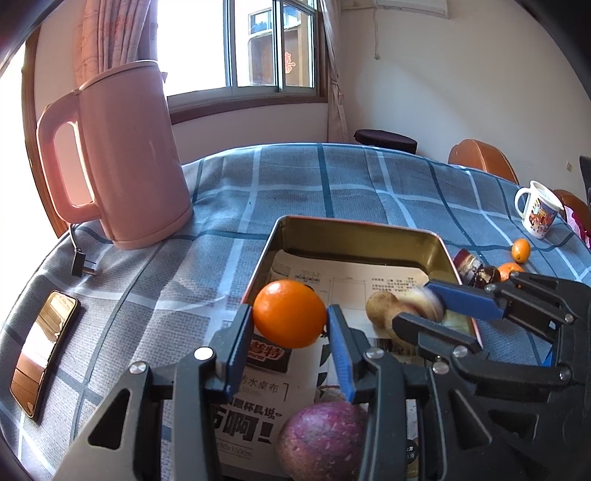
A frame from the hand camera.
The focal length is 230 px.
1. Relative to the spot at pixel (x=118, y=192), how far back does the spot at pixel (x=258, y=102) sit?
101.5 centimeters
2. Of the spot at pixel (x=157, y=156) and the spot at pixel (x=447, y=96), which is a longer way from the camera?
The spot at pixel (x=447, y=96)
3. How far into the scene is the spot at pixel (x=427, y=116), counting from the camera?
167.8 centimeters
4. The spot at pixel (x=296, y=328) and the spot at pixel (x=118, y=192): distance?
25.3 centimeters
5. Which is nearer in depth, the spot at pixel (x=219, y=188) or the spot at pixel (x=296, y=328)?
The spot at pixel (x=296, y=328)
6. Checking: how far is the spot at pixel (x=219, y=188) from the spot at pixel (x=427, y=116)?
242.2 centimeters
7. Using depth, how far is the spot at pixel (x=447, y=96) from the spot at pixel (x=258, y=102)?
189.4 centimeters
